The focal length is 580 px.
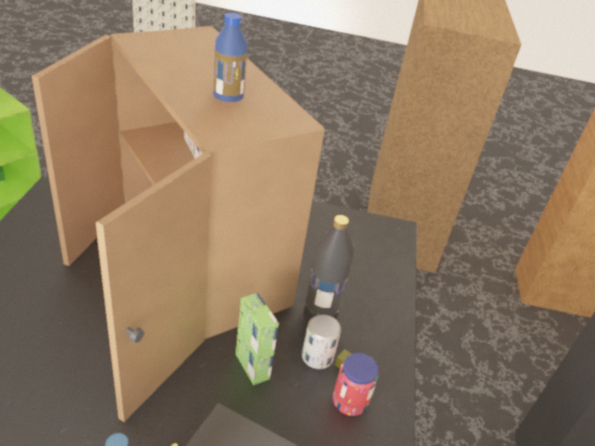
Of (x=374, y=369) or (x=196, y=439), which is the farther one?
(x=374, y=369)

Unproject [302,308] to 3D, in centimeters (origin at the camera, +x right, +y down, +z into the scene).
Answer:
(1.3, 21.9, 148.2)

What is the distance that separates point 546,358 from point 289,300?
1.634m

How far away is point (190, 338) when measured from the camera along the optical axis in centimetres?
129.2

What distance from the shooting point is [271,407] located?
1.251 meters

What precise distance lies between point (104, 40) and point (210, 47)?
0.780 ft

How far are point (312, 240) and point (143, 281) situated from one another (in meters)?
0.743

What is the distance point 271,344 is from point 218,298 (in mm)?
171

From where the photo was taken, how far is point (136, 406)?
1202 millimetres

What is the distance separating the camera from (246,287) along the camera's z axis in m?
1.338

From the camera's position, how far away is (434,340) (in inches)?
101.04

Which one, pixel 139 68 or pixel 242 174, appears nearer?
pixel 242 174

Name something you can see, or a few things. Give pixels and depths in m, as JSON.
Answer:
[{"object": "can", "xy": [321, 341], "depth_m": 1.279}, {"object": "bottle", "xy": [329, 271], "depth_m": 1.321}, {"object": "box", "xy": [256, 337], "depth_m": 1.206}, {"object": "jar", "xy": [355, 384], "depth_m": 1.193}]

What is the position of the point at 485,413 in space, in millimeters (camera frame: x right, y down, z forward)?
(753, 765, 2299)

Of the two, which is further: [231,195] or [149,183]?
[149,183]

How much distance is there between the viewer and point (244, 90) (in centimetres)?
120.9

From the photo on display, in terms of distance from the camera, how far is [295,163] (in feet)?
3.855

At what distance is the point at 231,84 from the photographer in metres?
1.172
